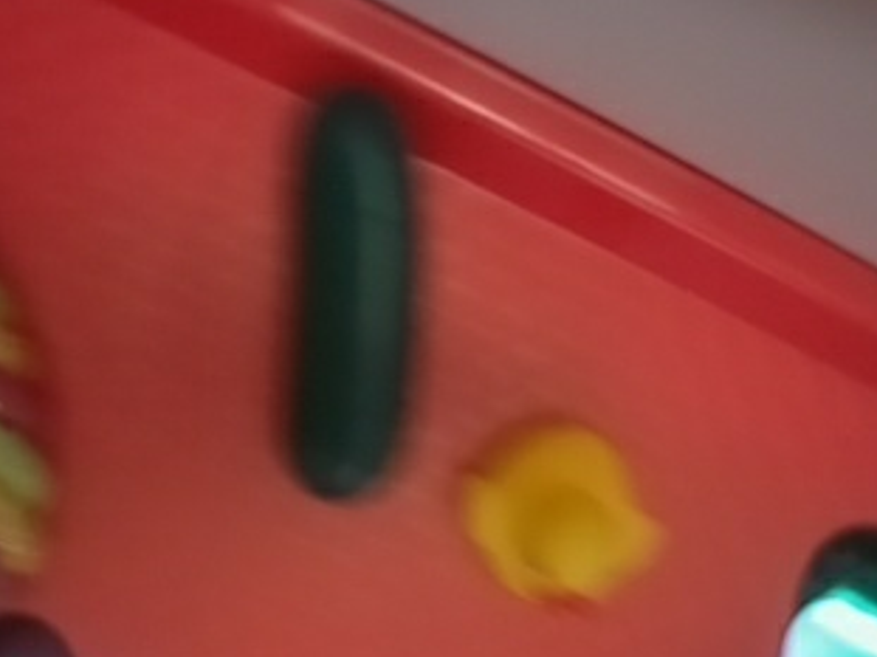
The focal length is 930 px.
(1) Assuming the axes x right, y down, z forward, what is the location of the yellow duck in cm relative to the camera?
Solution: (1.8, 3.5, 18.4)
